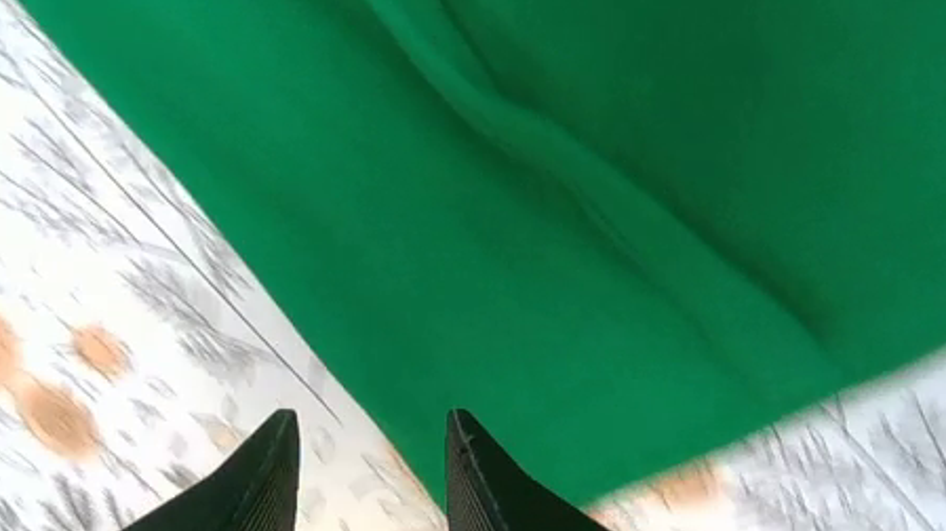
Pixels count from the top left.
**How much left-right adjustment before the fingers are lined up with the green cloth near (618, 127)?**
Right 5.4 centimeters.

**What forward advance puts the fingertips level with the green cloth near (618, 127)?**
6.8 centimeters.

